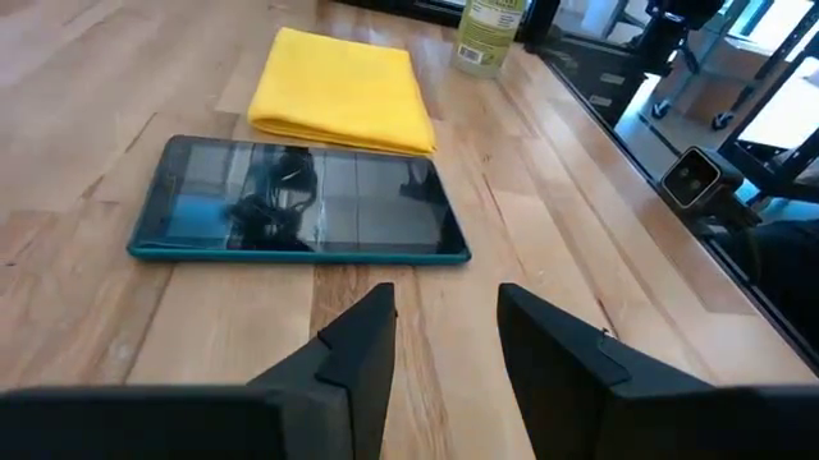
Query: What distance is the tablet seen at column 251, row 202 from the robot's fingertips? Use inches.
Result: 7.5
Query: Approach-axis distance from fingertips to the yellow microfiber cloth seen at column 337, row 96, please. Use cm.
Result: 30.4
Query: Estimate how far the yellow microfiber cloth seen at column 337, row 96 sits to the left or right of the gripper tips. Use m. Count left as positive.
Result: 0.081
